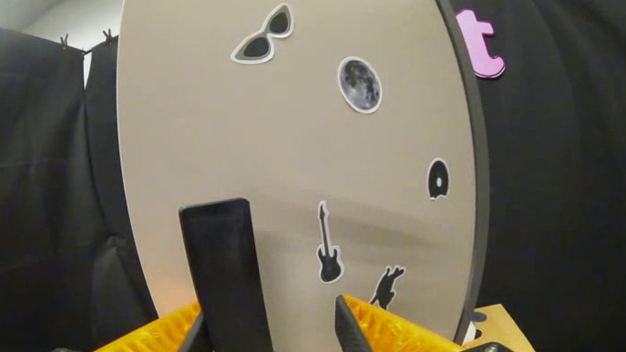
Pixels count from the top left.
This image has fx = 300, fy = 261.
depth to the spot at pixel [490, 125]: 78.0 cm.
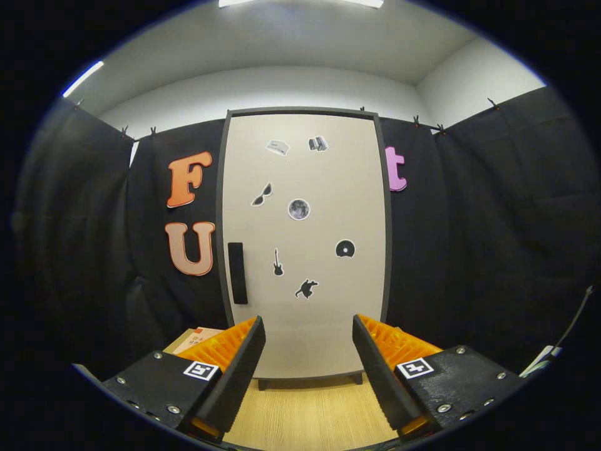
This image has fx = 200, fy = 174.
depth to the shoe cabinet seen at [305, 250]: 40.1 cm.
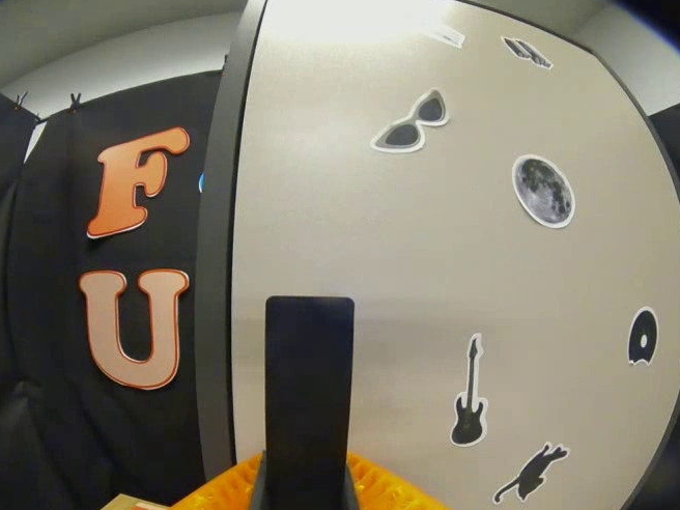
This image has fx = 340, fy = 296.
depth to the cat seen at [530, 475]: 14.8 cm.
